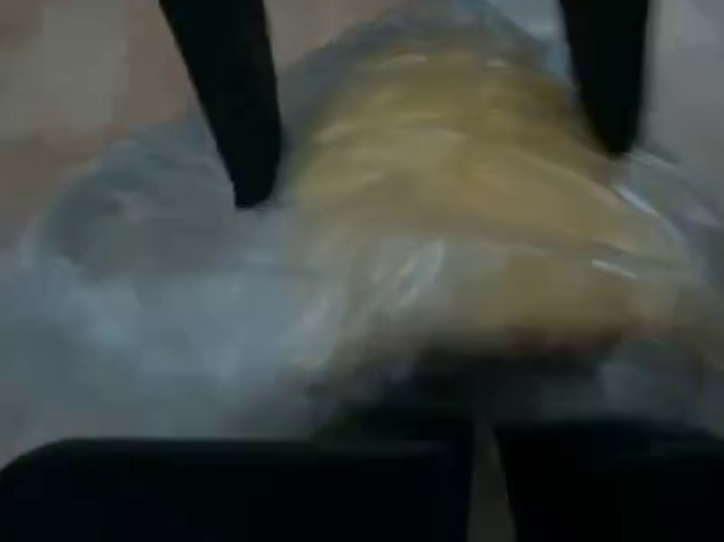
* **distance from fingertips to the wrap located at (x=260, y=190):** 57 millimeters
